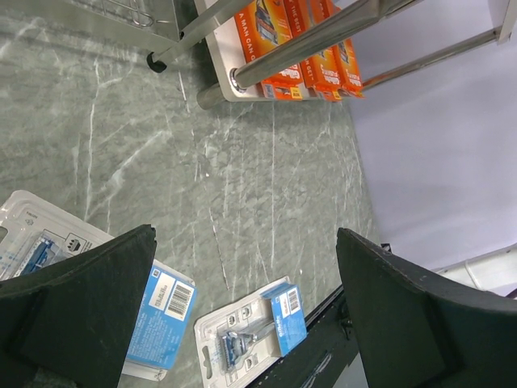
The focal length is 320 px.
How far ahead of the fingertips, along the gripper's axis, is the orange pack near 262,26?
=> 34.9 centimetres
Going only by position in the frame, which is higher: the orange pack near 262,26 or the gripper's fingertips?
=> the orange pack near 262,26
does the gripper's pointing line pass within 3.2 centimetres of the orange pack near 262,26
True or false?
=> false
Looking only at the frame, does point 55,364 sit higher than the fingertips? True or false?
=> false
